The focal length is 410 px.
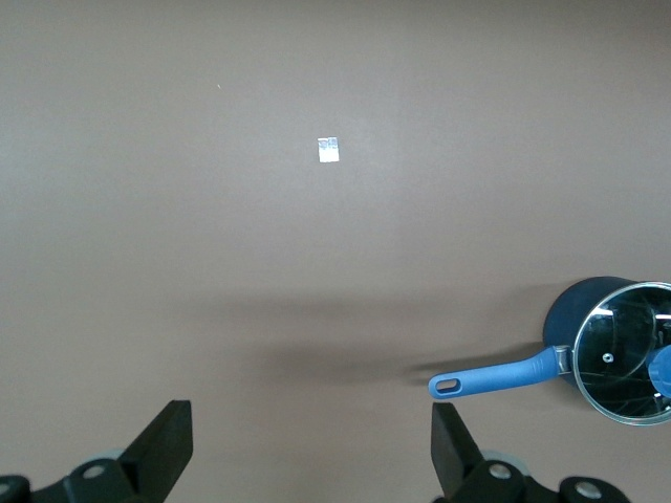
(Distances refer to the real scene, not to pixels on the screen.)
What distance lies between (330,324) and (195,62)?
1.248 ft

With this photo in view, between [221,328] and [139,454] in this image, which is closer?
[139,454]

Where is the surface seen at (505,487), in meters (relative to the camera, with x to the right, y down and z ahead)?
(0.040, 0.056, 0.097)

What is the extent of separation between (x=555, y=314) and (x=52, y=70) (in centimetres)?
71.9

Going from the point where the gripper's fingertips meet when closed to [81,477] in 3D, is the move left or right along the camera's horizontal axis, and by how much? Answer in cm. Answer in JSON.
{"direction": "left", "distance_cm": 5.4}

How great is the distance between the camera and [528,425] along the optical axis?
56.0 cm

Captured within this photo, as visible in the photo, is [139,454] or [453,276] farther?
[453,276]

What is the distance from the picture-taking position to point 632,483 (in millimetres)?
568

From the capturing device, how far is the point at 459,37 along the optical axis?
1.680ft

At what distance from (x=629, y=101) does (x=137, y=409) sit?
0.77m

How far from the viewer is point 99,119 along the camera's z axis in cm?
51.9

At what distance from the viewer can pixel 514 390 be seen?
0.56m

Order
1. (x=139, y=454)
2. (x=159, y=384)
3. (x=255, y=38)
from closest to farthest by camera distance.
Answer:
(x=139, y=454), (x=255, y=38), (x=159, y=384)

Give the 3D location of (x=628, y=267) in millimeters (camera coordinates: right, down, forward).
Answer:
(390, 16, 542)

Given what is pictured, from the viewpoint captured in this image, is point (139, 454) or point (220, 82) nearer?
point (139, 454)

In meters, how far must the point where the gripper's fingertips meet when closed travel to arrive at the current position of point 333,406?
0.42

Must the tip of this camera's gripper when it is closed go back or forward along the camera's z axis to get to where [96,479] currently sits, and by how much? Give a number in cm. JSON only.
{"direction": "back", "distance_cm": 6.5}

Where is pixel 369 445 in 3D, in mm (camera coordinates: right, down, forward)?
(43, 264, 563)

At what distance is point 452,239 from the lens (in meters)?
0.54

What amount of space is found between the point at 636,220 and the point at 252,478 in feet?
2.07

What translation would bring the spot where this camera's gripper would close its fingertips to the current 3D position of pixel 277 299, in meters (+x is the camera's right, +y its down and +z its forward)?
(-0.072, -0.005, 0.378)

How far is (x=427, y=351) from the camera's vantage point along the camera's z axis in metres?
0.55

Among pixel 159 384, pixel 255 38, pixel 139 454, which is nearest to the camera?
pixel 139 454

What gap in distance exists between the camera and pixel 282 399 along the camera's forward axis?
556 mm

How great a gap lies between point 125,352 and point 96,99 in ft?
1.10

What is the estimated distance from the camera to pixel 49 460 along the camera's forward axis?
0.56 meters

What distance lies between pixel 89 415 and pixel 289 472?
0.29 metres
